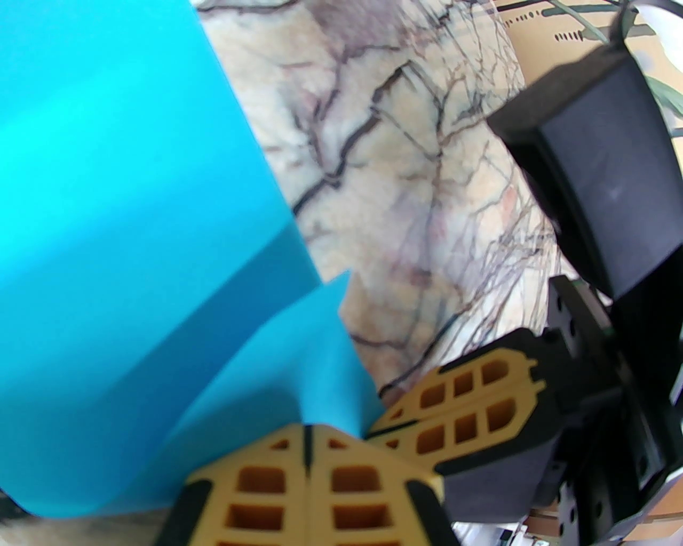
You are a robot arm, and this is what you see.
In terms of distance to the camera, which is greater: the surface at (422, 42) or the surface at (258, 350)? Reply in plain English. The farther one is the surface at (422, 42).
In terms of distance to the camera, which is greater: the surface at (152, 523) or the surface at (498, 82)? Reply in plain English. The farther one is the surface at (498, 82).
In terms of distance to the camera, which is greater: the surface at (495, 334) or the surface at (134, 146)? Reply in plain English. The farther one is the surface at (495, 334).
